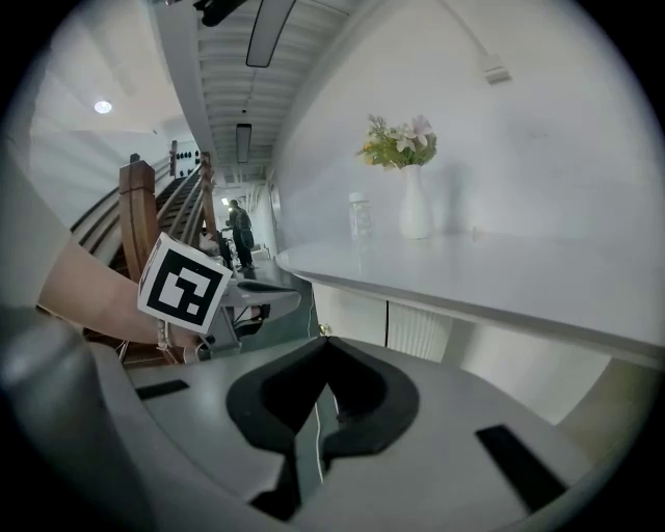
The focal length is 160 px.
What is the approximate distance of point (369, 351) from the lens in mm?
86

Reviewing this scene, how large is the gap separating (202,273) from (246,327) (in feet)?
0.34

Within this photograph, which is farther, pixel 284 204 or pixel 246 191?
pixel 246 191

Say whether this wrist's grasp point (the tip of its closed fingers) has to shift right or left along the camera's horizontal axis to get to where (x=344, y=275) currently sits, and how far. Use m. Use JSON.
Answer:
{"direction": "right", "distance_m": 0.022}

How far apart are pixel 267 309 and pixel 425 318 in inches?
10.57

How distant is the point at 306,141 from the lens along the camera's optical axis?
1460 millimetres

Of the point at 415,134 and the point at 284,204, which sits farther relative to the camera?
the point at 284,204

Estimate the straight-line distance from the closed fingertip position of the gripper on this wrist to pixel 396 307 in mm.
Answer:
191

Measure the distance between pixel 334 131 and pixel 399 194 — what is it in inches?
32.41

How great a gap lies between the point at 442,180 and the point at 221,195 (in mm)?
4903

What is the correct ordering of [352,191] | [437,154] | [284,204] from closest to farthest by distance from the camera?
1. [437,154]
2. [352,191]
3. [284,204]

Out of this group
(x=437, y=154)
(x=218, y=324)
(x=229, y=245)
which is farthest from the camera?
(x=229, y=245)

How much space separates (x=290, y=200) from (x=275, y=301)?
7.700 ft

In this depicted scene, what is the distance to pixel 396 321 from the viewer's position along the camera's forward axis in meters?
0.26

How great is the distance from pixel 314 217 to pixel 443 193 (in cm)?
128.4

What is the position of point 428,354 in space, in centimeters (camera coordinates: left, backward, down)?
(-22.0, -29.3, 21.0)

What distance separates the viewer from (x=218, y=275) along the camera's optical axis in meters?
0.12

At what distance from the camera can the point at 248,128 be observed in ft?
5.22

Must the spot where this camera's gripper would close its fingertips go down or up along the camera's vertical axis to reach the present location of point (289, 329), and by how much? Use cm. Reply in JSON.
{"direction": "down", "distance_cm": 54.4}

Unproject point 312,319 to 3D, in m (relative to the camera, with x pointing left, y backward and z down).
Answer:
(0.180, -1.398, 0.529)

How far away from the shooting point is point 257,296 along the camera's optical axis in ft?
0.58

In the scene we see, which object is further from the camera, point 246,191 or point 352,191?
point 246,191

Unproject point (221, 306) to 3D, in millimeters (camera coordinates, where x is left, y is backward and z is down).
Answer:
(107, -132, 42)

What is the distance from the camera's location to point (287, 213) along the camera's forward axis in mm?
2514

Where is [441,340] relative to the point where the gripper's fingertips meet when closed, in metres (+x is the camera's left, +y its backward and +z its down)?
(-0.257, -0.189, 0.126)

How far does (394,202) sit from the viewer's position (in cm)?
74.0

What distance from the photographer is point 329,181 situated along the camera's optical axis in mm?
1221
